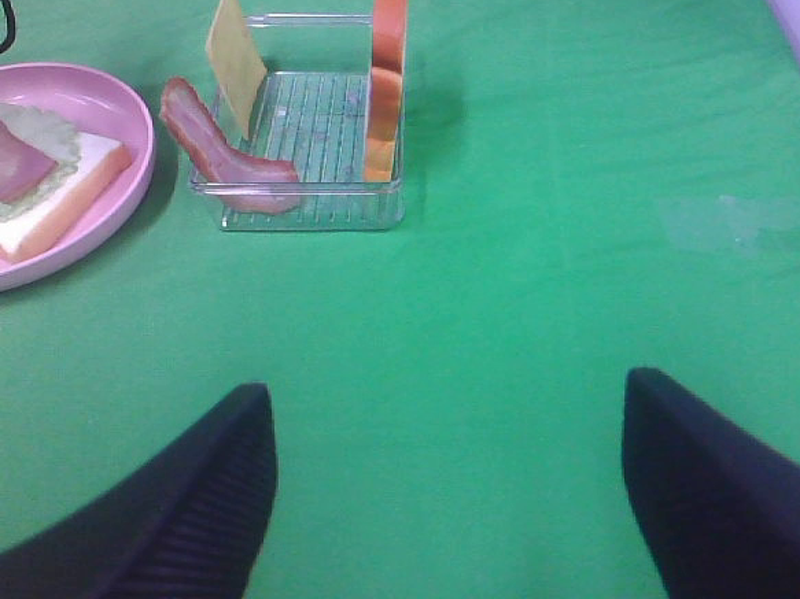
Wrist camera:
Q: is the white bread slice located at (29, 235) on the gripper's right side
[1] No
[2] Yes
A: 1
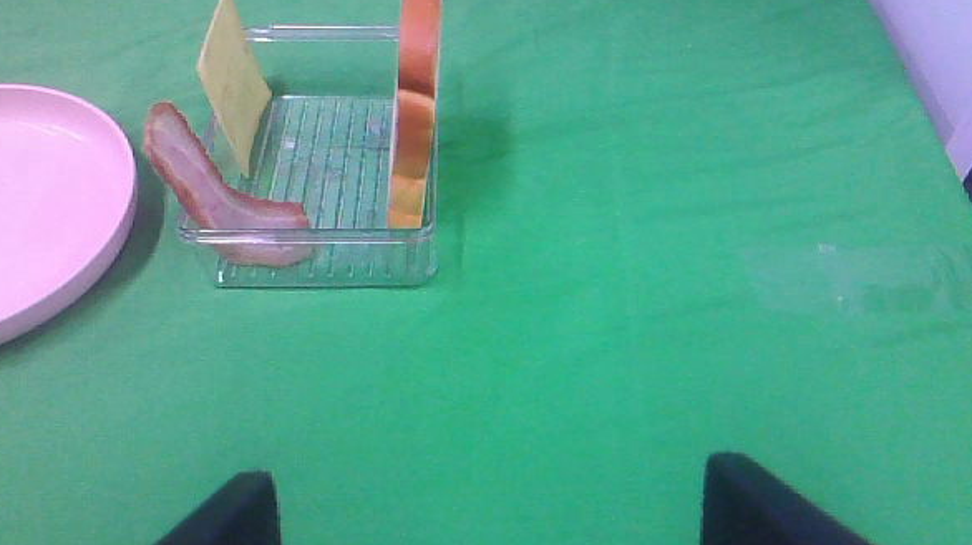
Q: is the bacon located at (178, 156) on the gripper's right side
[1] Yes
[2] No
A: 2
